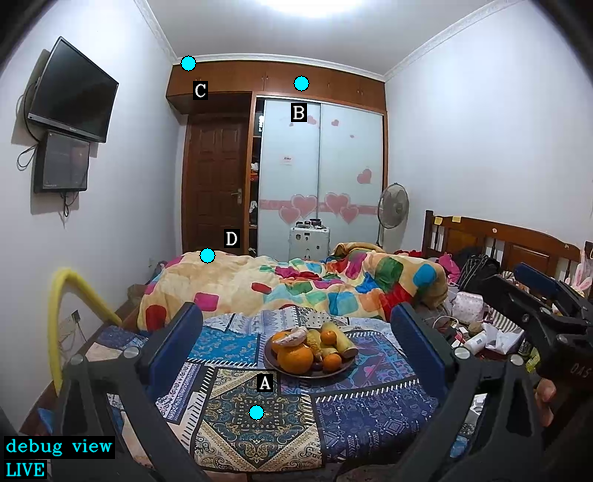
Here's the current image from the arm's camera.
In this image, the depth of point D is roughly 4 feet.
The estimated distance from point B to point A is 9 feet.
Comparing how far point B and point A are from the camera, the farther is point B.
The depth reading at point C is 6 feet.
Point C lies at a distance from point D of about 8 feet.
